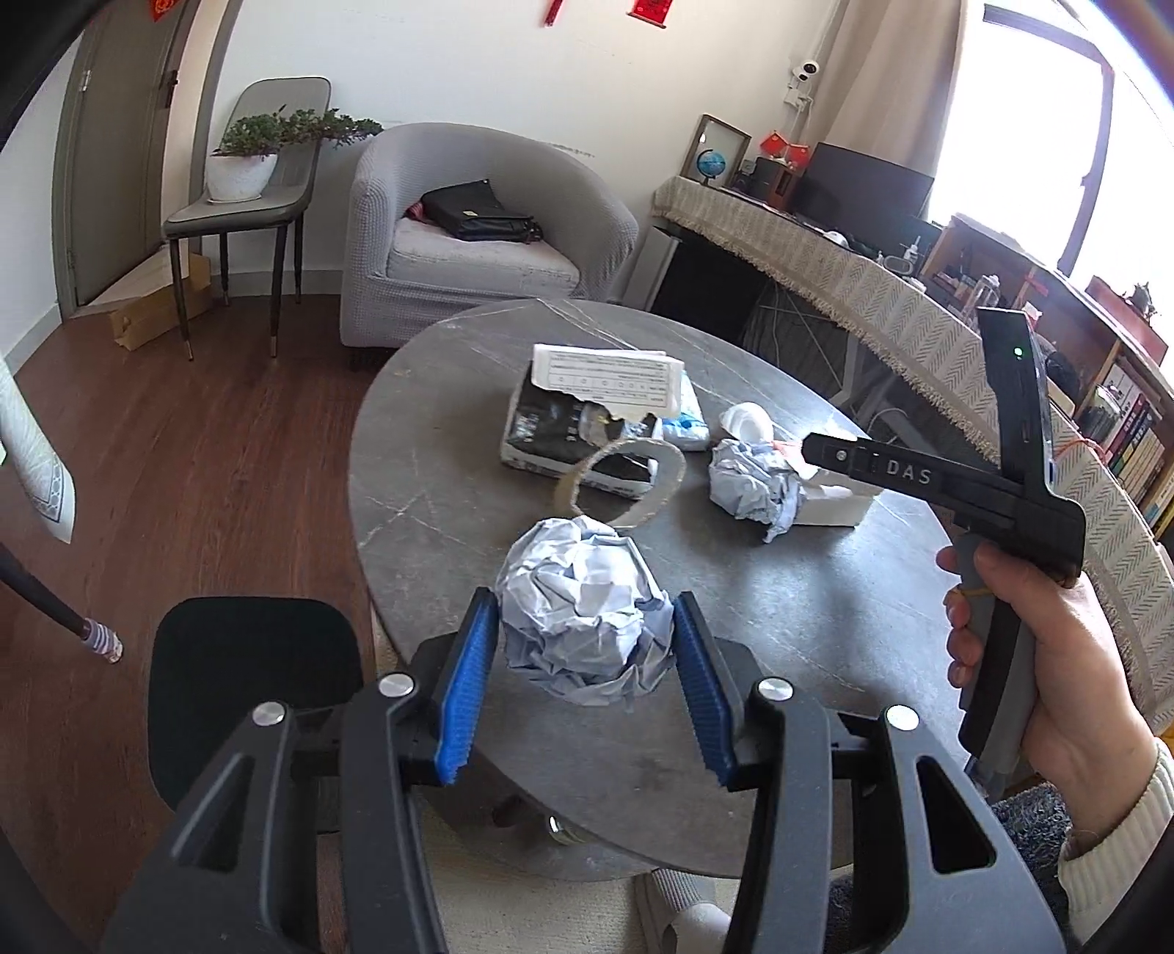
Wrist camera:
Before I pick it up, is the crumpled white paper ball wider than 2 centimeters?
Yes.

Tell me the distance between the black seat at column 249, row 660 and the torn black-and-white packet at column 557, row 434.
I get 42.8 centimeters.

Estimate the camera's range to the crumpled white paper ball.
Roughly 11.1 centimeters.

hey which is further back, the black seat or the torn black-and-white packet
The black seat is the more distant one.

